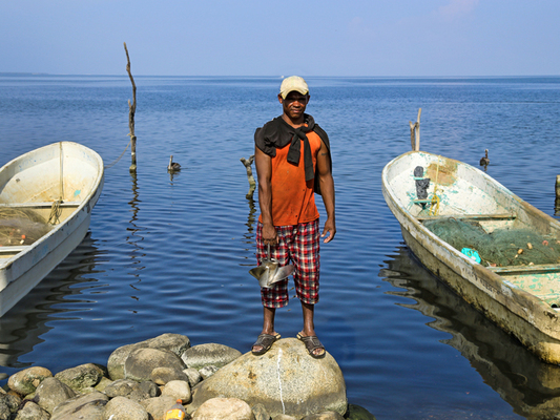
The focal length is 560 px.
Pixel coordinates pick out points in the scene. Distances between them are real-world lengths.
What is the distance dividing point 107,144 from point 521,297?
26437mm

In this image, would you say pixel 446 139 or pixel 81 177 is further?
pixel 446 139

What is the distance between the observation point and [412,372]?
6.66 m

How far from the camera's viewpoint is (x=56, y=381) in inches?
231

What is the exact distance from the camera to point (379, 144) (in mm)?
29735

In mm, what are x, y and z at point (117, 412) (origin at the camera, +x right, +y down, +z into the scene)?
(-1447, 1798, 5009)

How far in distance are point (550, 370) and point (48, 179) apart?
1176 cm

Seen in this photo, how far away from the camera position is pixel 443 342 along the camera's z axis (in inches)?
296

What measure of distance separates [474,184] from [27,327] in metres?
9.54

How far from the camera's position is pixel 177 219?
45.6 feet

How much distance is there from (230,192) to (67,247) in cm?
710

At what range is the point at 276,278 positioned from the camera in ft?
16.9

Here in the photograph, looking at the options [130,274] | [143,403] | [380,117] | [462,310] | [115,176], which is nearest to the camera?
[143,403]

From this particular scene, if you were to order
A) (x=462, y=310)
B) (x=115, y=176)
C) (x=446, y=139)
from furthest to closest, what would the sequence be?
(x=446, y=139), (x=115, y=176), (x=462, y=310)

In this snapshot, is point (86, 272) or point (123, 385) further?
point (86, 272)

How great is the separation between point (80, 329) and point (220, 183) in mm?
11369

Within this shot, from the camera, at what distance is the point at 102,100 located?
76728 millimetres

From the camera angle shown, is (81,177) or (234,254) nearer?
(234,254)

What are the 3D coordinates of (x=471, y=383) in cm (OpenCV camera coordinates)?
(221, 201, 643)

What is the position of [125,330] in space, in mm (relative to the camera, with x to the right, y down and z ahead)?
(-2137, 1665, 7798)

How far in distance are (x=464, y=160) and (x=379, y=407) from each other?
1968cm

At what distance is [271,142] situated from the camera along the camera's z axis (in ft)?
16.6

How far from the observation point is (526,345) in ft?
23.1
